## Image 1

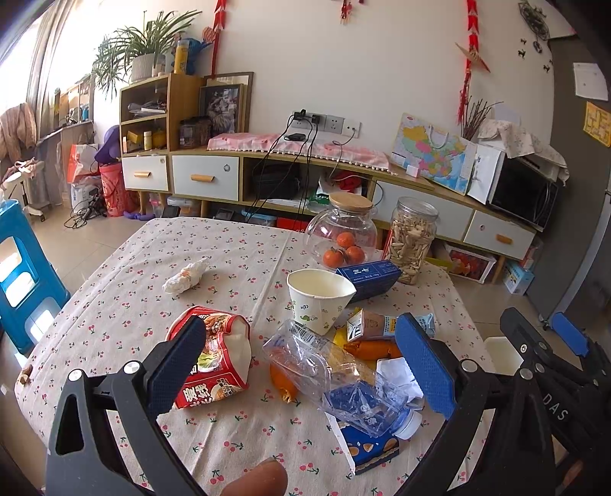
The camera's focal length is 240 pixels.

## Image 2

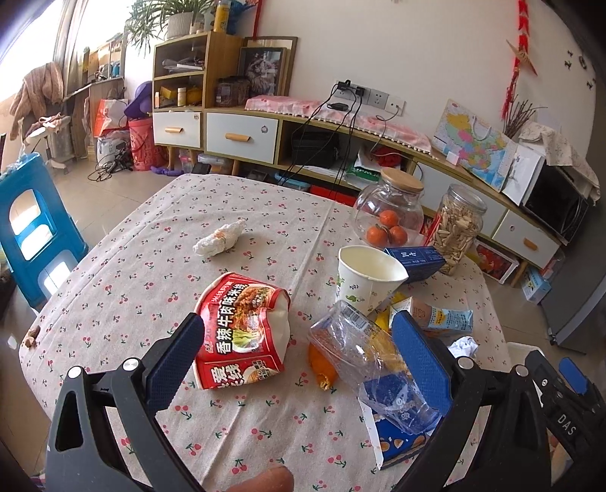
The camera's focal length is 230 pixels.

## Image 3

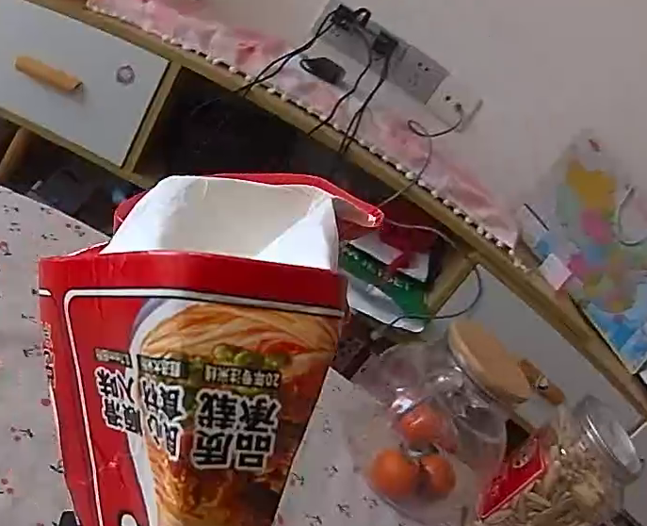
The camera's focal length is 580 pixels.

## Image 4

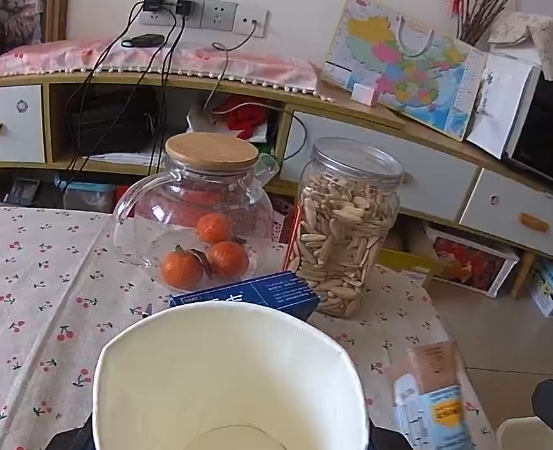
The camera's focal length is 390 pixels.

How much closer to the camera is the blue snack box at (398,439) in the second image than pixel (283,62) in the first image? 28.6 in
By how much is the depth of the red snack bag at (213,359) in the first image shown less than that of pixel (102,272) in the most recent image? 5.5 in
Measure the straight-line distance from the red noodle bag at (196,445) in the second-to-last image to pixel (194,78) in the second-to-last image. 36.2 in
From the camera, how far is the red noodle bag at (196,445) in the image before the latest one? 2.4 in
